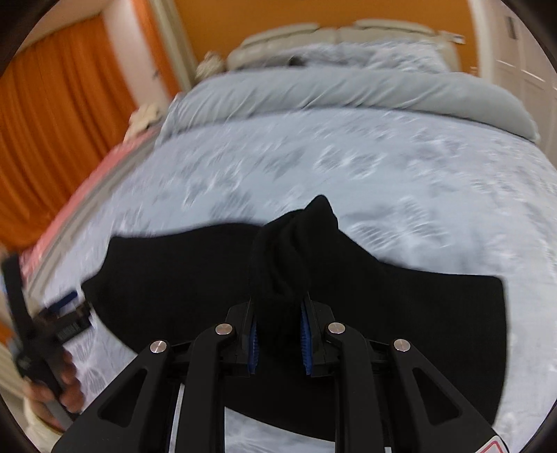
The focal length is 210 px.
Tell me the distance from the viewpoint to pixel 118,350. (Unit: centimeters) 22.3 cm, roughly.
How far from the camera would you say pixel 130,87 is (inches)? 59.5 in from the camera.
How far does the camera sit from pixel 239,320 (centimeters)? Approximately 8.7 cm.
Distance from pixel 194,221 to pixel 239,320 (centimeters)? Around 33.1 cm, point to point.
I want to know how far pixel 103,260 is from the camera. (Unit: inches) Pixel 103,260 sits about 14.1 in away.
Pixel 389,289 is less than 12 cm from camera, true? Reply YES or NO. NO.
